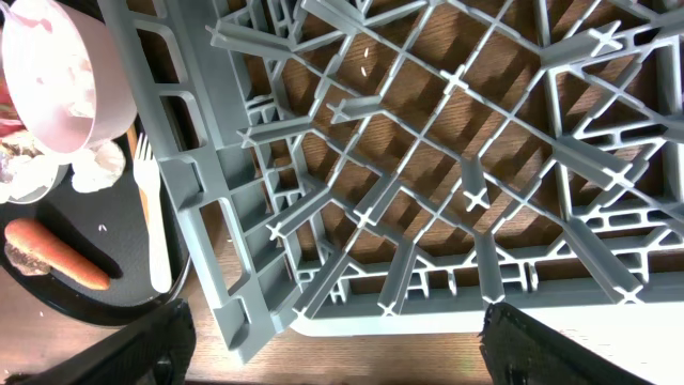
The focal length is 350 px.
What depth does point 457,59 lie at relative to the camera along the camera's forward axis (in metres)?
0.227

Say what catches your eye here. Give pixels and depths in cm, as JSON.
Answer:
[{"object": "dishwasher rack", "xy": [449, 150], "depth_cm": 23.9}]

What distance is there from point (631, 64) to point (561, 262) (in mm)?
130

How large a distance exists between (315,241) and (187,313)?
19.3cm

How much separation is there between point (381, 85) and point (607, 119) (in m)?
0.141

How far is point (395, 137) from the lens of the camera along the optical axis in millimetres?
254

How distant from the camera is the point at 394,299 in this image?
7.62 inches

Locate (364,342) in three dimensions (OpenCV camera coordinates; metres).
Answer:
(0.024, 0.138, 0.316)

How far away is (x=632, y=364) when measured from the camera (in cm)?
24.7

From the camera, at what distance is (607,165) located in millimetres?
147

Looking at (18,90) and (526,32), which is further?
(18,90)

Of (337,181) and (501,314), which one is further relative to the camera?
(337,181)

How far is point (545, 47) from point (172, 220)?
338mm

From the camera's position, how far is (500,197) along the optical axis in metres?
0.242

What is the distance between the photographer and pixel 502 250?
24.6 cm

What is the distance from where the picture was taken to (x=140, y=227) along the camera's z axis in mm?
359

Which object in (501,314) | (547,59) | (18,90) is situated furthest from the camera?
(18,90)

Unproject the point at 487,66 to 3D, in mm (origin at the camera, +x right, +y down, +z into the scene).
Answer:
(96, -80, 223)
